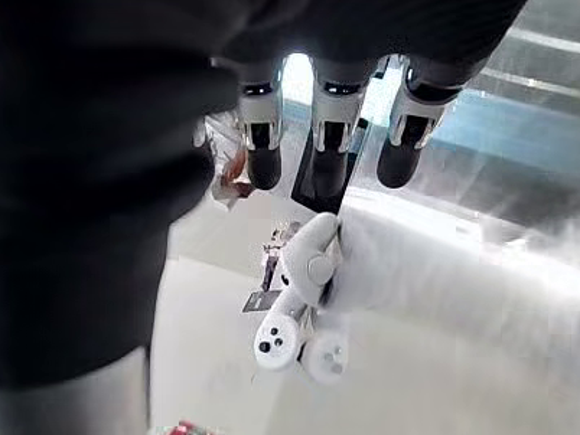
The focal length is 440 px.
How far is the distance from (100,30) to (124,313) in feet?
0.12

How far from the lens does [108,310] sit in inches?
2.36

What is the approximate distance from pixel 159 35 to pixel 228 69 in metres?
0.02

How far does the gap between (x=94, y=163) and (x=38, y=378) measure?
32 mm

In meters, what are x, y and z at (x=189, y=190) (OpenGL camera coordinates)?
(-0.015, 0.004, -0.063)

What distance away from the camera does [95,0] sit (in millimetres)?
46

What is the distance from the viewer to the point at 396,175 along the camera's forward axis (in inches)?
8.14

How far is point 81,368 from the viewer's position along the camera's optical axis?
6.0 centimetres

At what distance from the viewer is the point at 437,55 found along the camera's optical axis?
0.333 ft

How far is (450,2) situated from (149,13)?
0.196 feet

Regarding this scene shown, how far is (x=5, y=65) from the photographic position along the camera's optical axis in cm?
4.4

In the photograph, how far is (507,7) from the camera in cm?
8.8

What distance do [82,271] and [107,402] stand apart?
2.3 centimetres

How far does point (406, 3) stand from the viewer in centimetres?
8.6

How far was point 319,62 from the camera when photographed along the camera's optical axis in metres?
0.11

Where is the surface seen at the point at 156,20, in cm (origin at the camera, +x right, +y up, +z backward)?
(-1.5, 2.2, -5.1)

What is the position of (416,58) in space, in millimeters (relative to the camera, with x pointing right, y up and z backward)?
(31, 39, -114)
